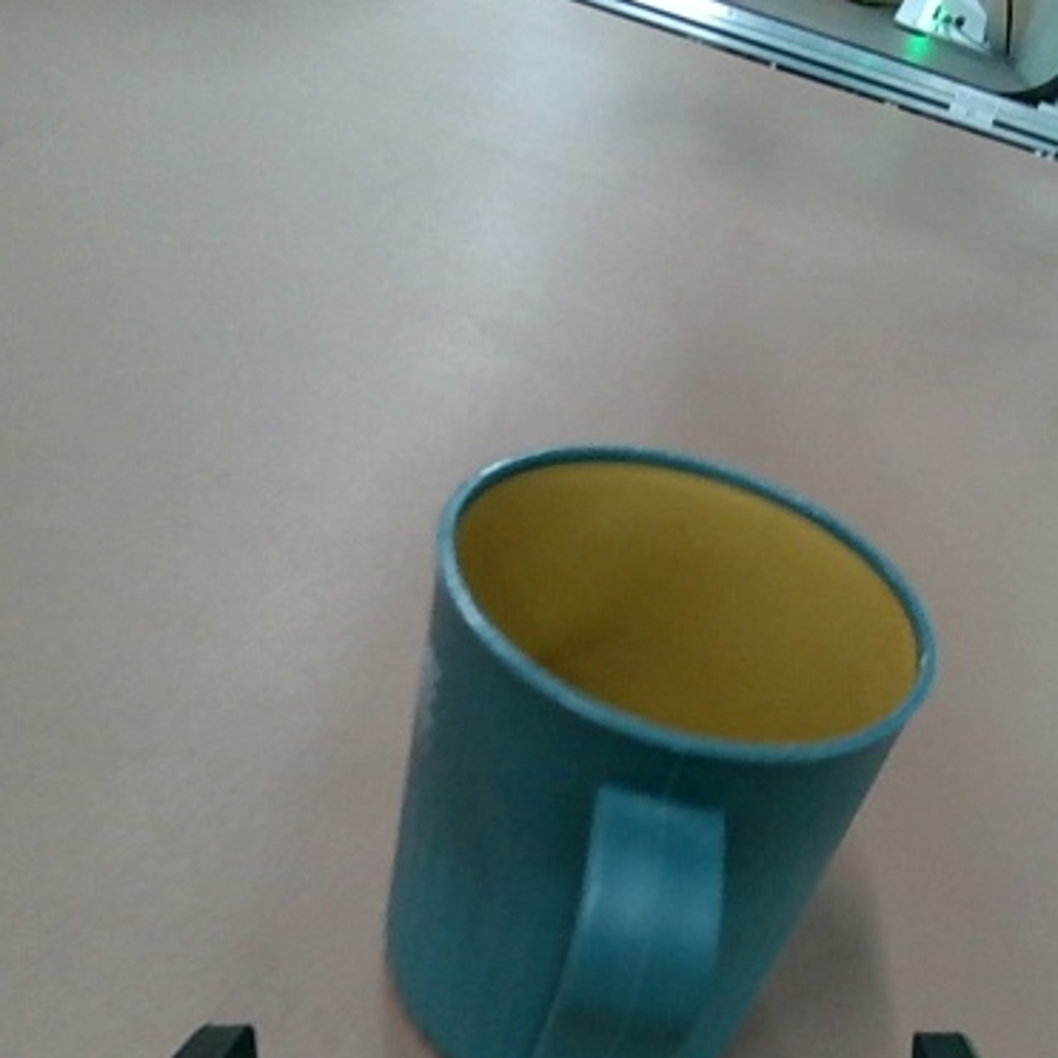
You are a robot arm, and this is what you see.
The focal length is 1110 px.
Question: Please work out how wide the teal cup is.
[A] 6.8 cm
[B] 4.7 cm
Answer: A

Question: What is the longest measurement of the teal cup?
[A] 1.3 cm
[B] 11.6 cm
[C] 5.7 cm
[D] 2.8 cm
Answer: B

Question: Quick one: depth of the handle near column 634, row 990?
[A] 23.1 cm
[B] 70.4 cm
[C] 40.3 cm
[D] 13.2 cm
Answer: D

Question: Along the viewing direction, how far away is the teal cup?
[A] 36.2 cm
[B] 22.1 cm
[C] 59.3 cm
[D] 97.0 cm
Answer: B

